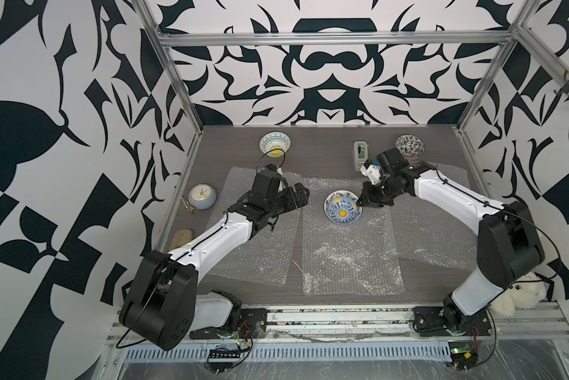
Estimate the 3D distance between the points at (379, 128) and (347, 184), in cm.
36.6
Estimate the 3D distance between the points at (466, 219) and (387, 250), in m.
0.395
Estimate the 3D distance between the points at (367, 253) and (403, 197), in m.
0.251
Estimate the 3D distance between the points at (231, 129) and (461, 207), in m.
1.018
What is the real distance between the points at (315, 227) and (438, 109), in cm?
74.5
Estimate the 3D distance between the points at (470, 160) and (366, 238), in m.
0.598
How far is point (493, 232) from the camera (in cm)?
45.6
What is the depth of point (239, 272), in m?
0.837
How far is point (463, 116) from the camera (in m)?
1.224
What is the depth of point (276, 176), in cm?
70.5
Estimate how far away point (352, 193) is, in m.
0.887
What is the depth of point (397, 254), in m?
0.865
